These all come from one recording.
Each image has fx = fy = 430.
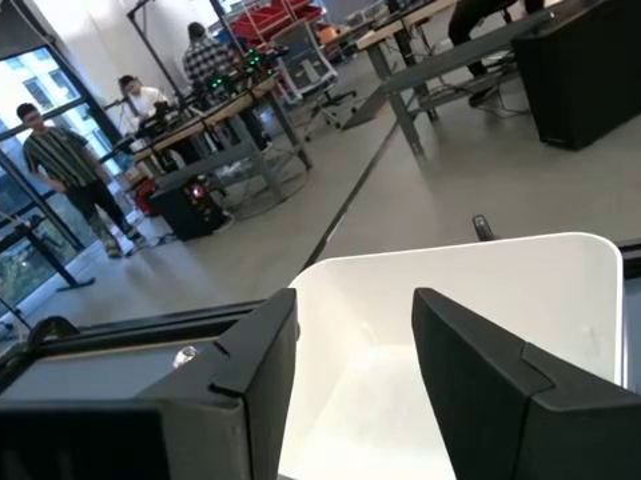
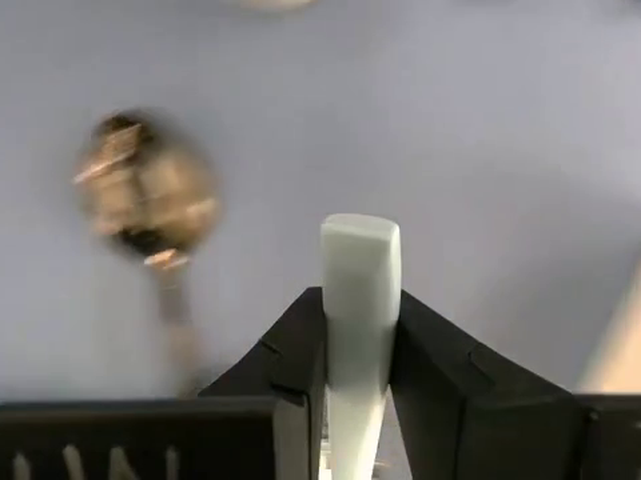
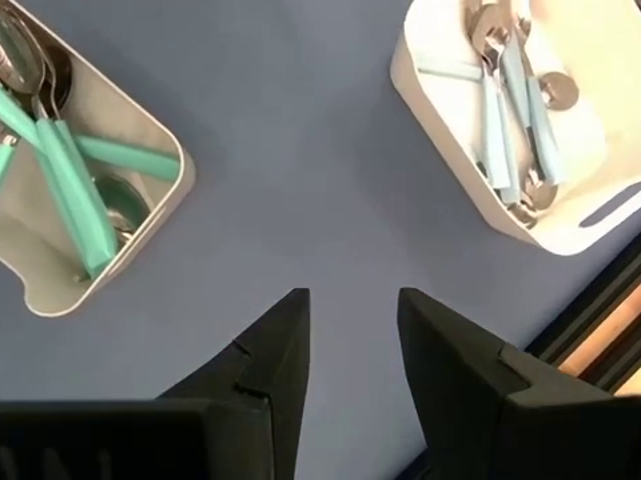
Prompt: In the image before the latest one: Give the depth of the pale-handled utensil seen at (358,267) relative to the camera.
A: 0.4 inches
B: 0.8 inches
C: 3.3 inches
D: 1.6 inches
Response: C

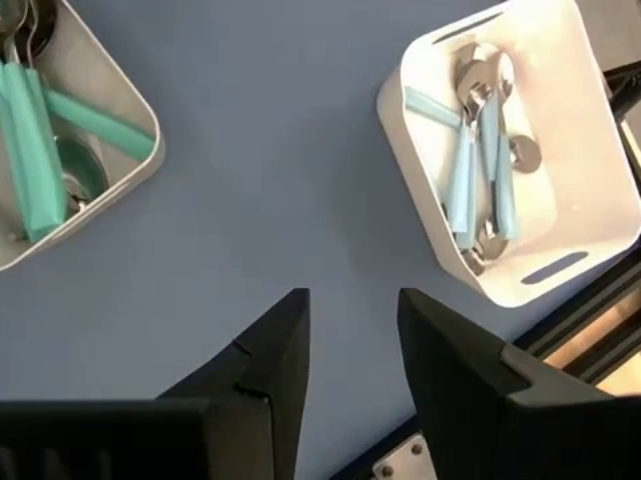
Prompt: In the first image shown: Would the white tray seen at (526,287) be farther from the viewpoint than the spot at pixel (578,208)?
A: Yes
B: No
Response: B

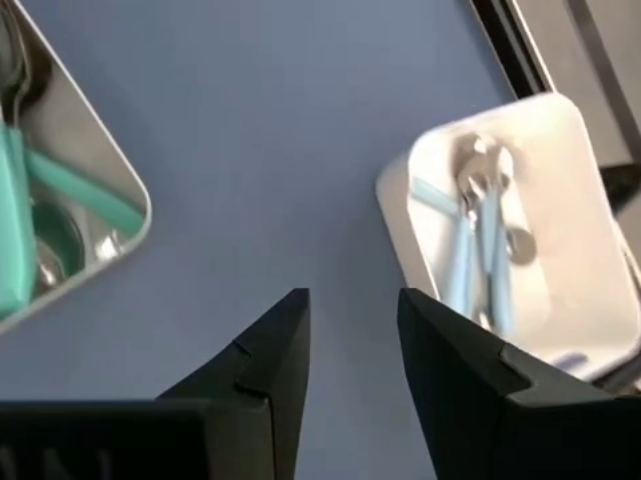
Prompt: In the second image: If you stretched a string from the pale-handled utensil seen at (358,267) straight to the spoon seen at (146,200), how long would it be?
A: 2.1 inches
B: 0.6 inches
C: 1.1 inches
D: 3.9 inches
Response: D

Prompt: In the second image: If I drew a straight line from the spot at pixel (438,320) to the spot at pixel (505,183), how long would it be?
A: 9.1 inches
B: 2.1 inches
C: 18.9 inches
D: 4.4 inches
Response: D

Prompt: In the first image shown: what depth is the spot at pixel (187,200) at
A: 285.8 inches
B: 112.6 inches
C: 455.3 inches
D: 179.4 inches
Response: B

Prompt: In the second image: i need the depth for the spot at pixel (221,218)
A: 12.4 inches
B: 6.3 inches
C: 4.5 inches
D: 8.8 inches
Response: B

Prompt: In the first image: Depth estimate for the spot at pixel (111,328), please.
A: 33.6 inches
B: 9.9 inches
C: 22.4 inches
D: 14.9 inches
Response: C

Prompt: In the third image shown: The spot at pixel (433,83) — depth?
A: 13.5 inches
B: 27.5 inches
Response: A

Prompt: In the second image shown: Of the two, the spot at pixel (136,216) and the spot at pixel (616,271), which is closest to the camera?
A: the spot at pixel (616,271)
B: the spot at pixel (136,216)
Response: B

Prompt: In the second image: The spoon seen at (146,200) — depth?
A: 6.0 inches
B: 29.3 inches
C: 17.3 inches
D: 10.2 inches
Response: A

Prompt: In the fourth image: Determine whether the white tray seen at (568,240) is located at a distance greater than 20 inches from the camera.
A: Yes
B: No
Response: B

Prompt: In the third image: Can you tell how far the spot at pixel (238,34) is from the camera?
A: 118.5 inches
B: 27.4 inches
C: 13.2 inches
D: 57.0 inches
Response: C

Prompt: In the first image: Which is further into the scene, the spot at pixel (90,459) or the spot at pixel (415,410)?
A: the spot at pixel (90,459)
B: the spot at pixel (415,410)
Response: B

